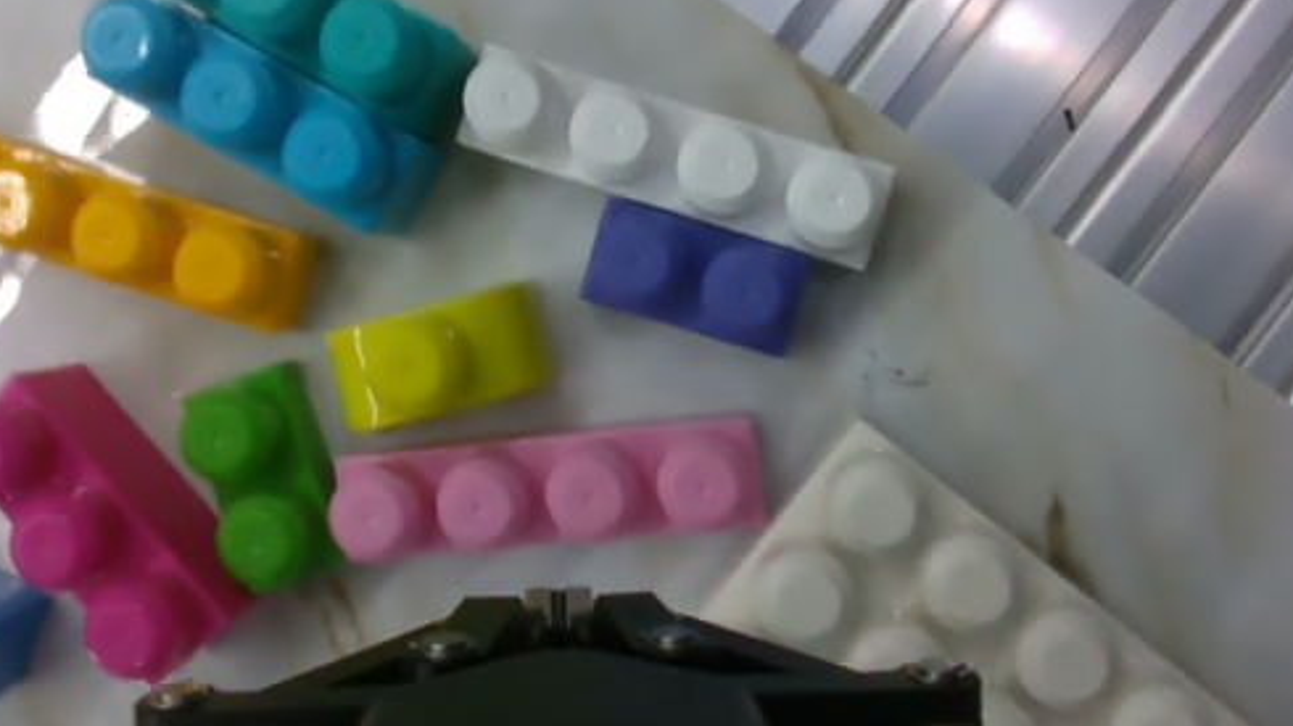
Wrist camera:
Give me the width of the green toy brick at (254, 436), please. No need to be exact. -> 3 centimeters.
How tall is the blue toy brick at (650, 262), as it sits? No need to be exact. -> 4 centimeters.
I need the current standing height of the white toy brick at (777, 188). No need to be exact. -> 4 centimeters.
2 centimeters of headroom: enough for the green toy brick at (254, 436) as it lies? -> No.
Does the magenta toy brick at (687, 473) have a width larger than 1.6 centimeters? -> Yes.
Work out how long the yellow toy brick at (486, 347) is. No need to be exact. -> 6 centimeters.
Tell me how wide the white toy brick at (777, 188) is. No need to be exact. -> 3 centimeters.
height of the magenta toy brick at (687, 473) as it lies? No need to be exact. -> 4 centimeters.
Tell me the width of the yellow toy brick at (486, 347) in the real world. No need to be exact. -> 3 centimeters.
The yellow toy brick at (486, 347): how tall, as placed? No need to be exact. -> 6 centimeters.
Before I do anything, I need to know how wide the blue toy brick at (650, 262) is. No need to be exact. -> 3 centimeters.
